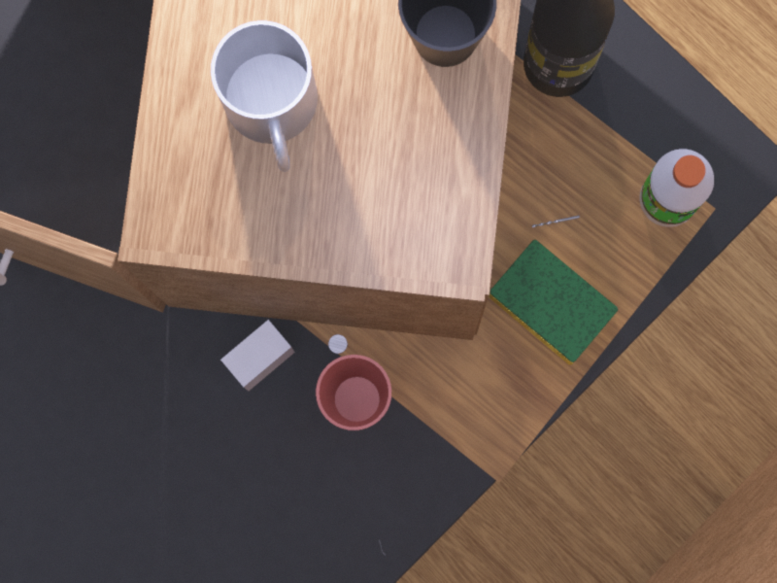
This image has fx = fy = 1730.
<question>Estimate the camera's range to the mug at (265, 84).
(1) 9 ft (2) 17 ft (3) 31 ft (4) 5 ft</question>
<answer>(4) 5 ft</answer>
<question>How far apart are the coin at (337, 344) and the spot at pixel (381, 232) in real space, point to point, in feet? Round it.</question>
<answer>1 ft</answer>
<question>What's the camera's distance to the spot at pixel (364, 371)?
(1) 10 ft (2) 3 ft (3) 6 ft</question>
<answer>(3) 6 ft</answer>
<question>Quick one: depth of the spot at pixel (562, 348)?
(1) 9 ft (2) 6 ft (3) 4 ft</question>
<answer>(2) 6 ft</answer>
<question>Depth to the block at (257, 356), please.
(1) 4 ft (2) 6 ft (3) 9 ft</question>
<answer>(2) 6 ft</answer>
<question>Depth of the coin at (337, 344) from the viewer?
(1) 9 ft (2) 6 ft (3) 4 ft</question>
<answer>(2) 6 ft</answer>
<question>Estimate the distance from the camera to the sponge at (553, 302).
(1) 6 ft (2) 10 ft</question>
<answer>(1) 6 ft</answer>
